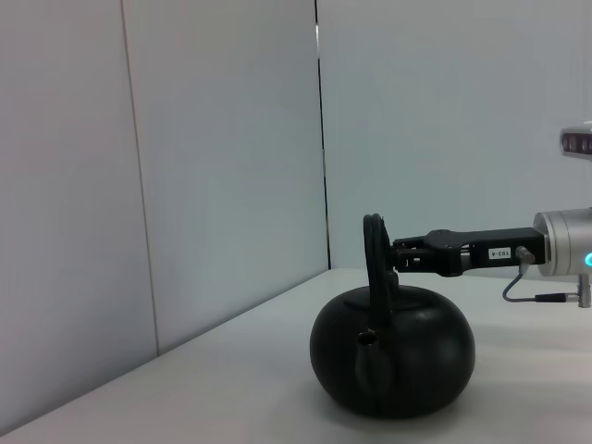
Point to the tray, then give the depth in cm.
I don't see any tray in this image.
Which of these two is further from the camera: the handle, the spot at column 500, row 72?
The spot at column 500, row 72.
